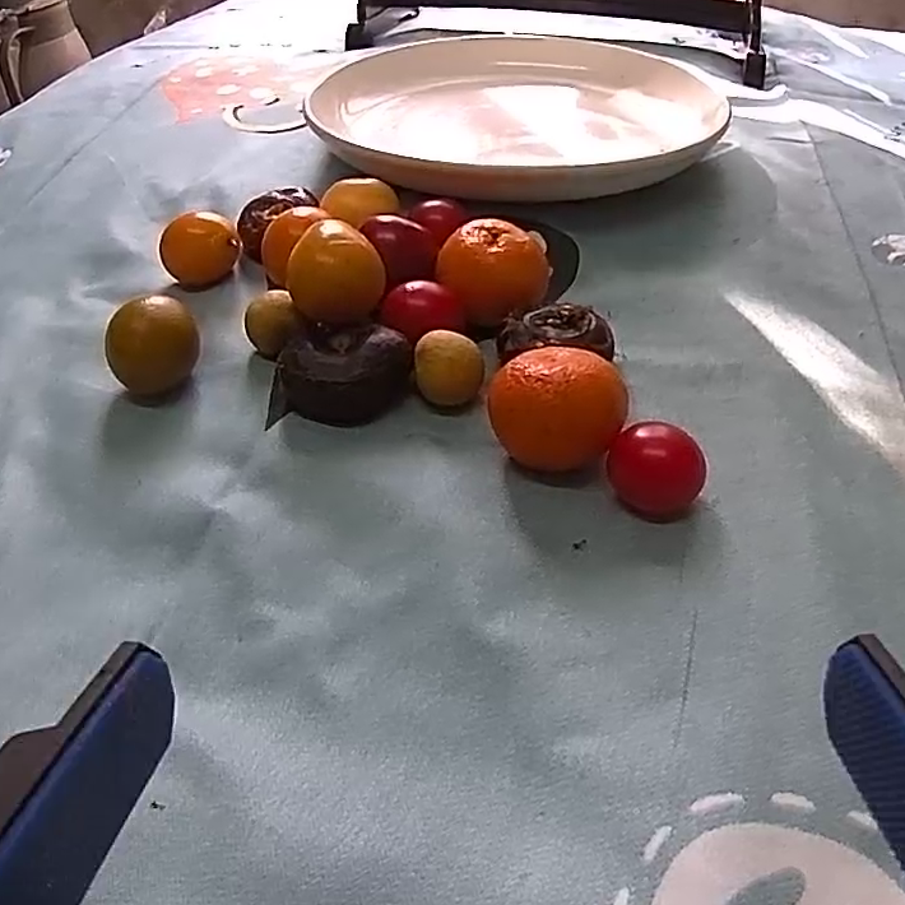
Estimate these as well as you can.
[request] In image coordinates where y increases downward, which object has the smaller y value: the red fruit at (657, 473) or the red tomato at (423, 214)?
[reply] The red tomato
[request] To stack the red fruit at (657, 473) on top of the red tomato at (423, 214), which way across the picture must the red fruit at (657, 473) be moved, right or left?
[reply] Left
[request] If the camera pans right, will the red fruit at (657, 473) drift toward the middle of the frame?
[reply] Yes
